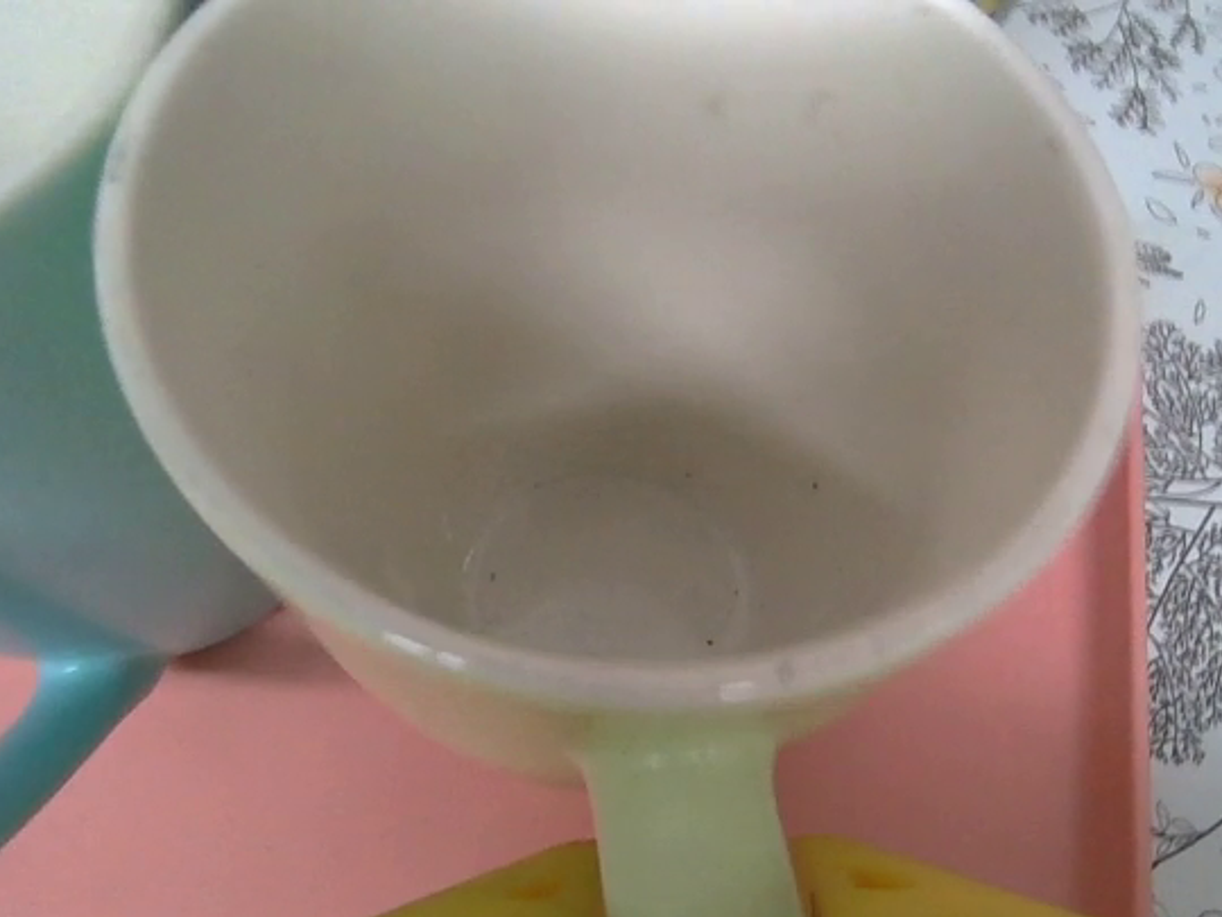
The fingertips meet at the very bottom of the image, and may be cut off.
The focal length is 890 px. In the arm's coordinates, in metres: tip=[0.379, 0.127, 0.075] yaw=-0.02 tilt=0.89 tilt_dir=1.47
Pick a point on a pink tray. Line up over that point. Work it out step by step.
Pink tray: pixel (263, 809)
Spot straight below the gripper: (705, 879)
Error right in the image ≈ -0.066 m
Error up in the image ≈ 0.015 m
Image right, in the arm's axes = (cos(yaw), sin(yaw)) = (cos(-0.02), sin(-0.02)) = (1.000, -0.020)
Image up, in the arm's axes = (-sin(yaw), cos(yaw)) = (0.020, 1.000)
Move = error right · image right + error up · image up = -0.066 · (1.000, -0.020) + 0.015 · (0.020, 1.000) = (-0.066, 0.016) m
Goal = tip + move = (0.379, 0.127) + (-0.066, 0.016) = (0.313, 0.143) m
Length of the move = √((-0.066)² + 0.016²) = 0.068 m
Lined up already (within 0.02 m)? 0.068 ≥ 0.02, so no
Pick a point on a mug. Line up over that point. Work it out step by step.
Mug: pixel (639, 363)
Spot straight below the gripper: (705, 879)
Error right in the image ≈ -0.008 m
Error up in the image ≈ 0.068 m
Image right, in the arm's axes = (cos(yaw), sin(yaw)) = (cos(-0.02), sin(-0.02)) = (1.000, -0.020)
Image up, in the arm's axes = (-sin(yaw), cos(yaw)) = (0.020, 1.000)
Move = error right · image right + error up · image up = -0.008 · (1.000, -0.020) + 0.068 · (0.020, 1.000) = (-0.007, 0.068) m
Goal = tip + move = (0.379, 0.127) + (-0.007, 0.068) = (0.372, 0.195) m
Length of the move = √((-0.007)² + 0.068²) = 0.068 m
Lined up already (within 0.02 m)? 0.068 ≥ 0.02, so no
